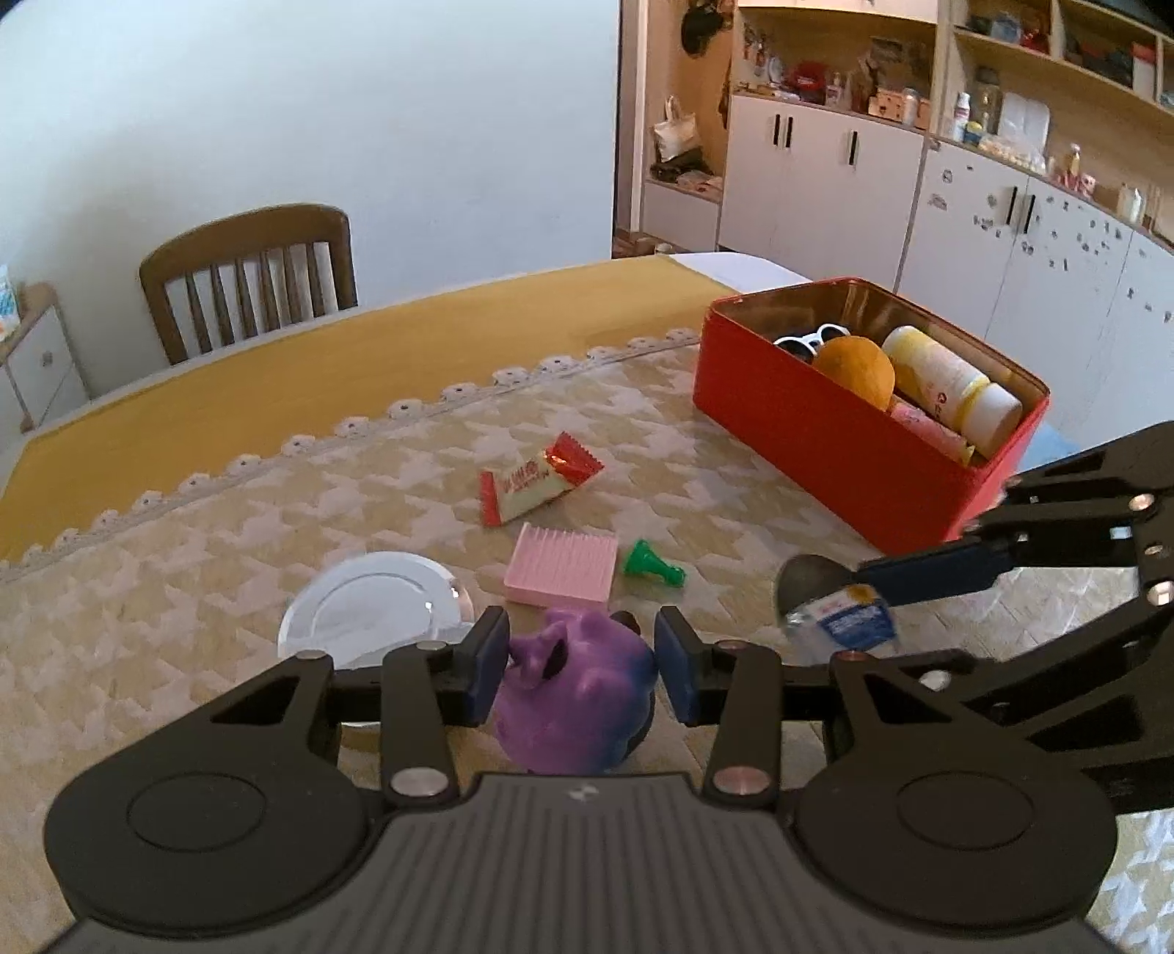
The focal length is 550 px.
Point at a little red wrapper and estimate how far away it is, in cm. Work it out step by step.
Position in the image: (564, 465)
Edges: (481, 503), (588, 451)
Apparent size = √((588 - 481)² + (503 - 451)²) = 119 px
Actual size ≈ 5.6 cm
Distance = focal length · actual size / apparent size = 550 · 5.6 / 119 = 25.9 cm
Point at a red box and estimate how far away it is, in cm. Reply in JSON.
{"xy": [907, 498], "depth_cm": 21.7}
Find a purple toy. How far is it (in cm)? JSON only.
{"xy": [572, 707], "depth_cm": 12.3}
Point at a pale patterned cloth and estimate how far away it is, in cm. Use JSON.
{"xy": [128, 630], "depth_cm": 18.8}
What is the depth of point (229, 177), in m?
0.737
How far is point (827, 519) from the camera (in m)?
0.256
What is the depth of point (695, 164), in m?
2.629
